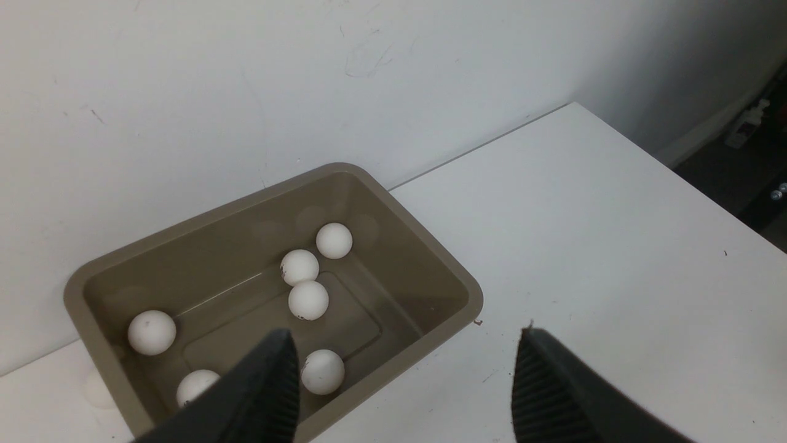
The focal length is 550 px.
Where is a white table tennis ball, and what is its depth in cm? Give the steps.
Location: (151, 328)
Endpoints: (152, 310), (152, 355)
Apparent span = 355 - 310 = 45 px
Physical span ≈ 4.0 cm
Depth = focal length · physical span / apparent span = 550 · 4.0 / 45 = 48.9 cm
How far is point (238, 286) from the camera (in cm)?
58.1
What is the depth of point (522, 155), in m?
0.81
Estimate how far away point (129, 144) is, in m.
0.42
